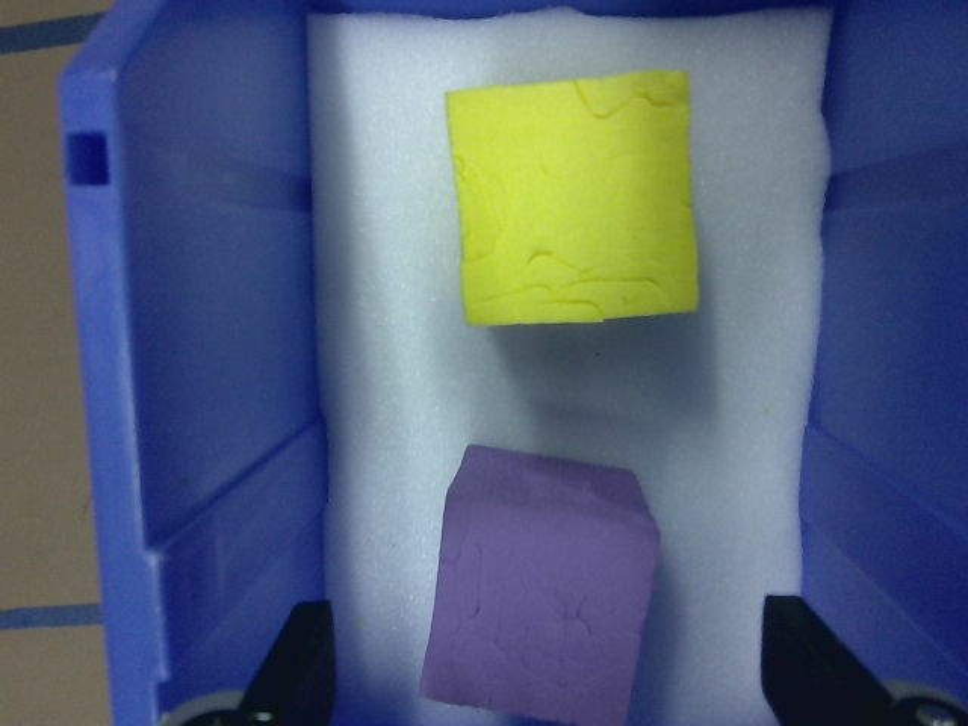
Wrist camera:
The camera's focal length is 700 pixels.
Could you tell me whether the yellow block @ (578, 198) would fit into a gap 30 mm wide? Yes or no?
no

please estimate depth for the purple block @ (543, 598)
191 mm

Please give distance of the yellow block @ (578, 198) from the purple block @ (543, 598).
107 mm

